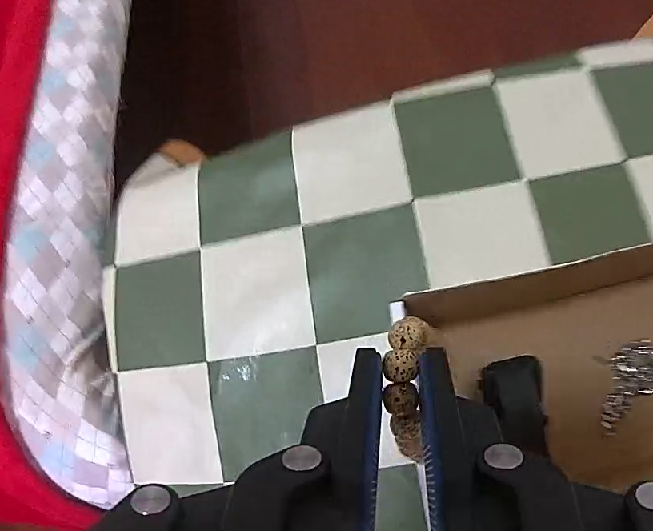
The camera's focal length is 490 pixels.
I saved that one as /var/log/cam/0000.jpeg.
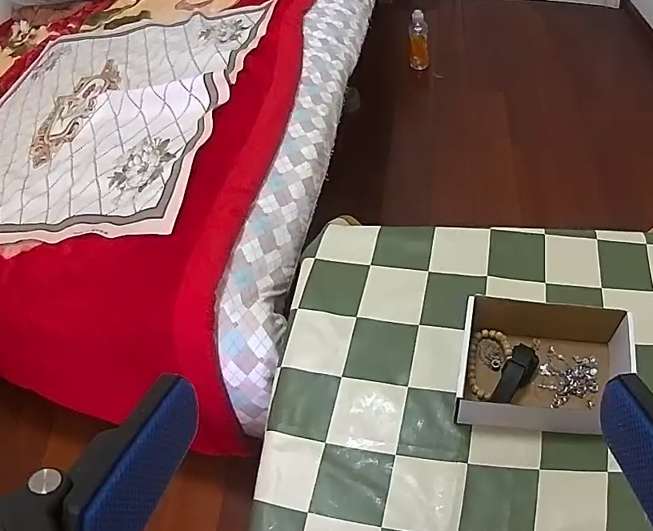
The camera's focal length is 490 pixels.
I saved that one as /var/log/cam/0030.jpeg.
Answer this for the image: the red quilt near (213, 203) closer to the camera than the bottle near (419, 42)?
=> Yes
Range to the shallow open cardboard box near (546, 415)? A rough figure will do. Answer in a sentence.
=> Seen from the camera, the shallow open cardboard box near (546, 415) lies at a depth of 41 cm.
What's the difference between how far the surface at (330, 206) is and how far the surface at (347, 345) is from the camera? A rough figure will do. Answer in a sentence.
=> The range offset of the surface at (330, 206) beyond the surface at (347, 345) is 74 cm.
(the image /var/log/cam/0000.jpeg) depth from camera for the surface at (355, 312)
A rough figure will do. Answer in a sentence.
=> In camera coordinates, the surface at (355, 312) has a depth of 29 cm.
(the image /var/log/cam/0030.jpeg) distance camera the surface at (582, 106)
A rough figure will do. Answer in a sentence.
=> From where the picture was taken, the surface at (582, 106) is about 140 cm away.
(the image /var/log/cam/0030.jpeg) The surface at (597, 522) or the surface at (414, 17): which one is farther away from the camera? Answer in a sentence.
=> Given the surface at (597, 522) and the surface at (414, 17), the farther one from the lens is the surface at (414, 17).
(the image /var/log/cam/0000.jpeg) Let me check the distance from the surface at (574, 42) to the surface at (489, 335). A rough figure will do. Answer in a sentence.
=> From the surface at (574, 42) to the surface at (489, 335) it is 78 cm.
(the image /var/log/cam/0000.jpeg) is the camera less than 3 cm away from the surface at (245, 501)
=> No
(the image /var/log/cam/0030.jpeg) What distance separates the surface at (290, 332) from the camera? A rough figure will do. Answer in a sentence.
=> Seen from the camera, the surface at (290, 332) lies at a depth of 57 cm.
